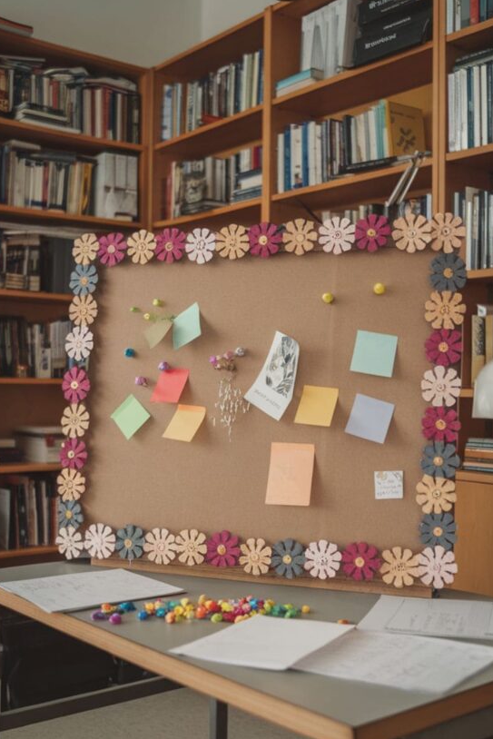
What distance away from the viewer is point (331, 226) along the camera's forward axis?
1.57 m

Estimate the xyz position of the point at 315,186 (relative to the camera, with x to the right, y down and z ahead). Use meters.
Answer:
(0.24, -0.63, 2.85)

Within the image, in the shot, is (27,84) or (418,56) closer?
(418,56)

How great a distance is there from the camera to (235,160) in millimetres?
3464

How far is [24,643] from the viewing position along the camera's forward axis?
8.87 feet

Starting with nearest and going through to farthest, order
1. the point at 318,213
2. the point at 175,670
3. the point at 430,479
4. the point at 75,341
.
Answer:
the point at 175,670
the point at 430,479
the point at 75,341
the point at 318,213

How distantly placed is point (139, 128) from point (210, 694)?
10.2 feet

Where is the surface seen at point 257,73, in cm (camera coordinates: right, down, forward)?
(4, -117, 328)

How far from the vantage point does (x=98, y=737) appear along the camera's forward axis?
101 inches

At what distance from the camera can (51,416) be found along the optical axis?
12.0ft

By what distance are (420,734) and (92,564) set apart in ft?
3.09

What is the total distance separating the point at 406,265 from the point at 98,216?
2329 mm

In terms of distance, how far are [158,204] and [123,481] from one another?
7.32 ft

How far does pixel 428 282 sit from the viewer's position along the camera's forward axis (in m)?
1.49

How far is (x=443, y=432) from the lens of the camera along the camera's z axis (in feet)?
4.78

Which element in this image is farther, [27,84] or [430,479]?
[27,84]

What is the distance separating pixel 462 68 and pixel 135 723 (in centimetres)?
231

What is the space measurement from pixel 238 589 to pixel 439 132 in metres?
1.58

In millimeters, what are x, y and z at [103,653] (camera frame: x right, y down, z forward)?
(-507, 1008, 2871)

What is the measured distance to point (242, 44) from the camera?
3.38 m

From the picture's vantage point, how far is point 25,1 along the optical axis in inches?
140

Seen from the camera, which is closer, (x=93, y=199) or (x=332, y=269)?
(x=332, y=269)

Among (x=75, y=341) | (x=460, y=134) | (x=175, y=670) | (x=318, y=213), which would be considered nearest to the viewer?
(x=175, y=670)
